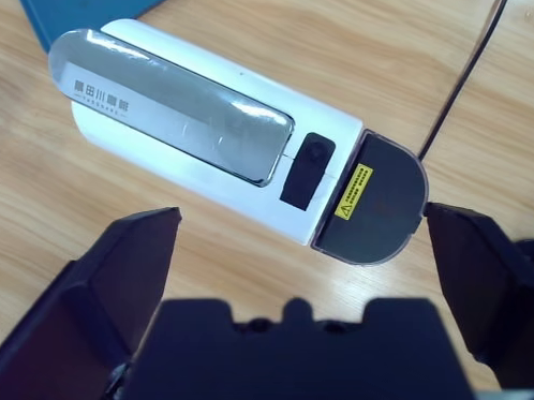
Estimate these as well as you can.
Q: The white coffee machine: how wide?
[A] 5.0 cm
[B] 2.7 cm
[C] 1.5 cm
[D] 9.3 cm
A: D
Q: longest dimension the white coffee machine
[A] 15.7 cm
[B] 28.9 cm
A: B
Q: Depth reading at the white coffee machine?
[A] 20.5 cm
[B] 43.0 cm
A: A
